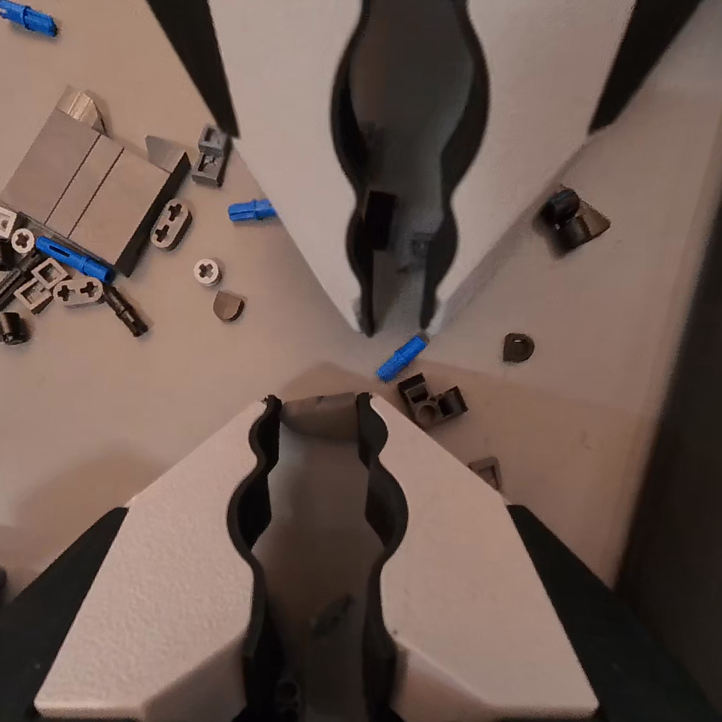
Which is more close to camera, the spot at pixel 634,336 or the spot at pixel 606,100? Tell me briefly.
It looks like the spot at pixel 606,100 is nearer.
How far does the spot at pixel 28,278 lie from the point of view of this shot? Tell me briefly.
Roughly 0.161 metres from the viewpoint.
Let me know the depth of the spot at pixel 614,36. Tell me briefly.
Roughly 0.095 metres.
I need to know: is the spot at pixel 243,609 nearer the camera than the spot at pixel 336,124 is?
Yes.
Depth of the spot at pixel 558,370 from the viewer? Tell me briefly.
Close to 0.165 metres.
